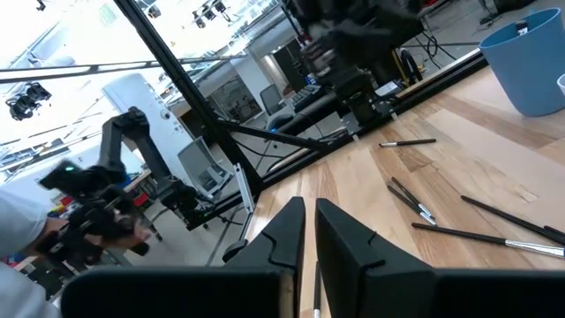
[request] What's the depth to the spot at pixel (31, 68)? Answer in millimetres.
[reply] approximately 2593 millimetres
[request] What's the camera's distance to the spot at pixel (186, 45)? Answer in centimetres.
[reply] approximately 506.8 centimetres
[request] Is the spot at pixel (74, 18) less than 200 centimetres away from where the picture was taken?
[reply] no
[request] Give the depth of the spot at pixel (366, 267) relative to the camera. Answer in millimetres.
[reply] approximately 59 millimetres
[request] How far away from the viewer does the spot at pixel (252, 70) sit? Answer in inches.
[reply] approximately 209.4 inches
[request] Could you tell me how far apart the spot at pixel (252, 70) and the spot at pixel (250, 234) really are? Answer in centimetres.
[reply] approximately 506.5 centimetres
